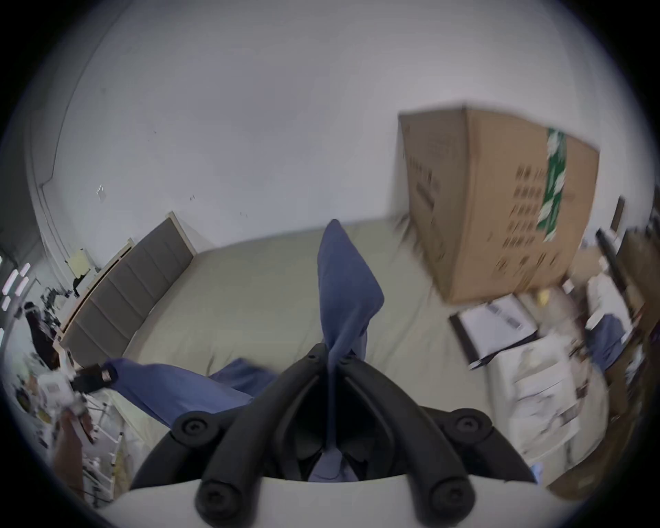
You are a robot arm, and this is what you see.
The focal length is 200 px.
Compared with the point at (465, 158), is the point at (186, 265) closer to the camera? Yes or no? no
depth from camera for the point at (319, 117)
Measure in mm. 714
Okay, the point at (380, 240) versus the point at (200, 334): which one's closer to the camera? point at (200, 334)
